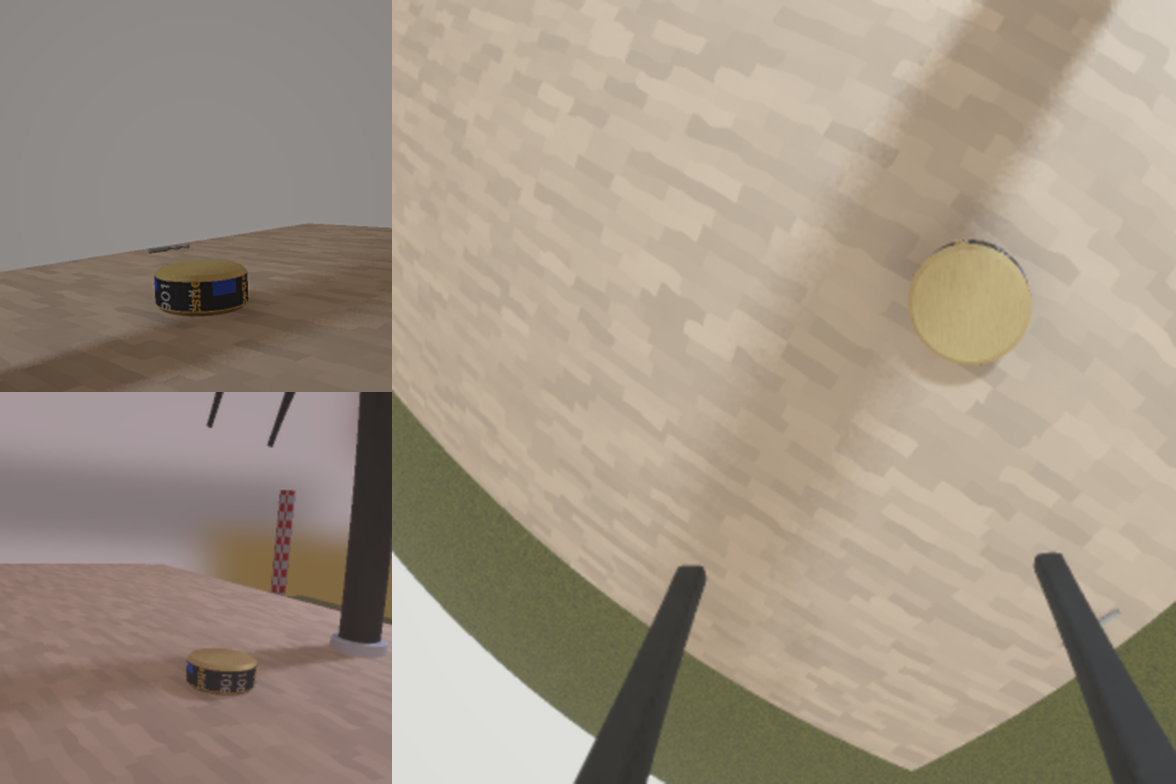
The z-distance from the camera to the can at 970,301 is 12.7 inches.
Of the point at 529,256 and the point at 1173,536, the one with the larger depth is the point at 529,256.
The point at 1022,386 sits 14.3 inches from the camera.
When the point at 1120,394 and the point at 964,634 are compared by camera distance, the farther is the point at 964,634.
